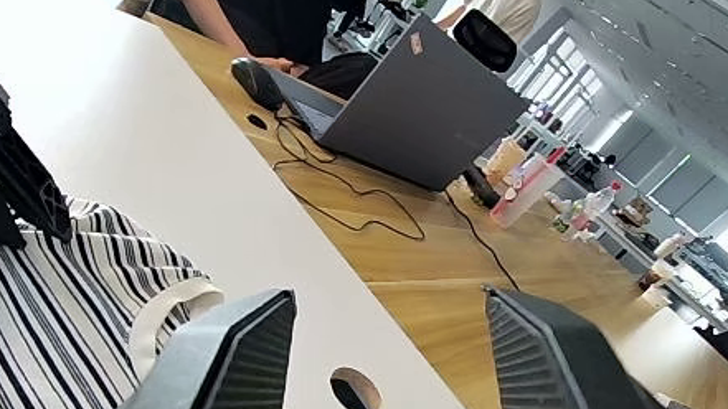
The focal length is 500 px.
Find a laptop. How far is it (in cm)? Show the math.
Pixel: (428, 109)
Endpoints: (347, 154), (447, 35)
Span in pixels = √((447 - 347)² + (154 - 35)²) = 155 px
Real span ≈ 21.8 cm
Distance = focal length × real span / span in pixels = 500 × 21.8 / 155 = 70.3 cm
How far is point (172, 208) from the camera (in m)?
0.406
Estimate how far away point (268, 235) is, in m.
0.465
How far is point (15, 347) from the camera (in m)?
0.244
